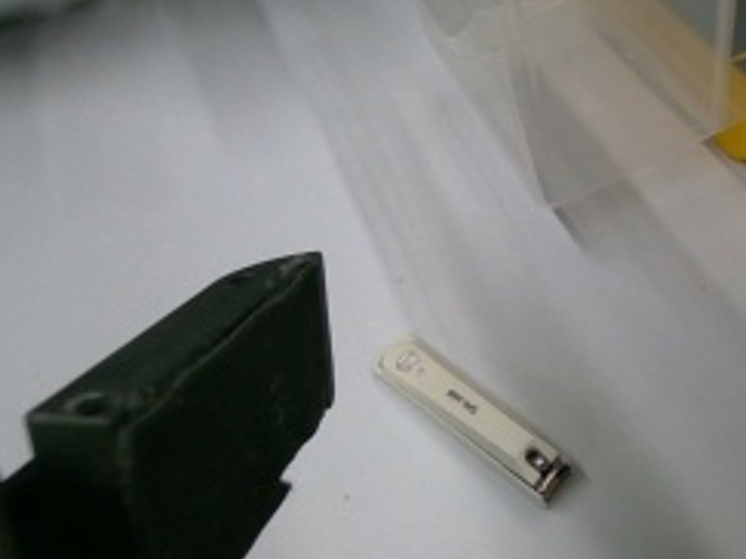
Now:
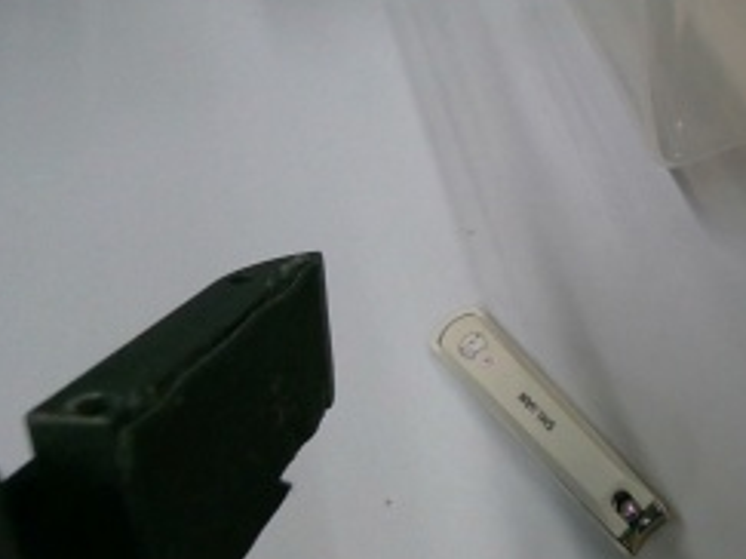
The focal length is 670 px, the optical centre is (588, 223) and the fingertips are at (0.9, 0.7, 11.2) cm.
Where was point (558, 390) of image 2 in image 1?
[478, 384]
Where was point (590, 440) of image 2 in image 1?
[506, 416]
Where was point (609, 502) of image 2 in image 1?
[523, 458]
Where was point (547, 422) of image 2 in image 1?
[471, 407]
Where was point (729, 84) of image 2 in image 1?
[585, 137]
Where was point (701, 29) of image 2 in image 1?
[566, 101]
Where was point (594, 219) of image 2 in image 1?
[499, 261]
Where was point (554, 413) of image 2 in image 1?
[476, 400]
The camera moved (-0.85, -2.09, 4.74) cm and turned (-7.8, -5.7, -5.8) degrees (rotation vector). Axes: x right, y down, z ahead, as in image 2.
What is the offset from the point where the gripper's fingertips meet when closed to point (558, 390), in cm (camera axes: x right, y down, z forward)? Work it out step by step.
In image 1: (478, 384)
Lens distortion: small
Without the rotation = (478, 384) rotated by (7.8, 5.7, 5.8) degrees = (537, 281)
Parallax in y = 281 - 390 = -109 px
Pixels from centre = 281 - 223 = 58 px
Depth = (focal length * move down - pixels from centre * move ahead) / parallax = (670 * (-2.09) - 58 * 4.74) / (-109) = (-1400.3 - 274.92) / (-109) = -1675.22 / (-109) = 15.4 cm
Right of the camera = (x - centre x) * depth / focal length = (558 - 588) * 15.4 / 670 = -0.7 cm
Down from the camera = (y - centre y) * depth / focal length = (390 - 223) * 15.4 / 670 = 3.8 cm
Offset = (right, down, depth) - fingertips = (-0.7, 3.8, 15.4) - (0.9, 0.7, 11.2) = (-1.6, 3.1, 4.2) cm
Between the fingers? no
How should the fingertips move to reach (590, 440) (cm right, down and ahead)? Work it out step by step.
In image 1: (506, 416)
Lens distortion: small
Without the rotation = (506, 416) rotated by (7.8, 5.7, 5.8) degrees = (561, 314)
Parallax in y = 314 - 440 = -126 px
Pixels from centre = 314 - 223 = 91 px
Depth = (focal length * move down - pixels from centre * move ahead) / parallax = (670 * (-2.09) - 91 * 4.74) / (-126) = (-1400.3 - 431.34) / (-126) = -1831.64 / (-126) = 14.5 cm
Right of the camera = (x - centre x) * depth / focal length = (590 - 588) * 14.5 / 670 = 0.0 cm
Down from the camera = (y - centre y) * depth / focal length = (440 - 223) * 14.5 / 670 = 4.7 cm
Offset = (right, down, depth) - fingertips = (0.0, 4.7, 14.5) - (0.9, 0.7, 11.2) = (-0.9, 4.0, 3.3) cm
Between the fingers? no
